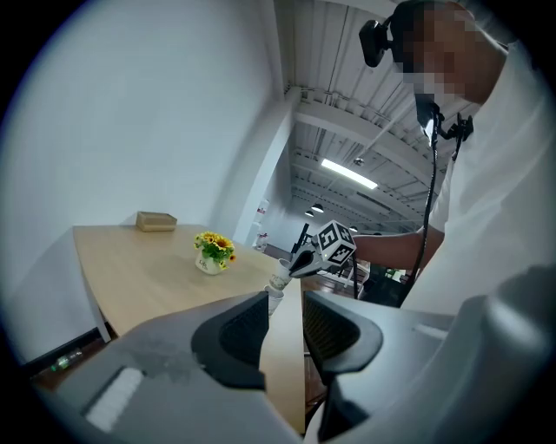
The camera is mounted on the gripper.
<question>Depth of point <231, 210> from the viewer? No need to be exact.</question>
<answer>1.4 m.</answer>
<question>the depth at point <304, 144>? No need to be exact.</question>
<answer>Around 2.6 m.</answer>
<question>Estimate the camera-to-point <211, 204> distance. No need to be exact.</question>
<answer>Maybe 1.2 m.</answer>
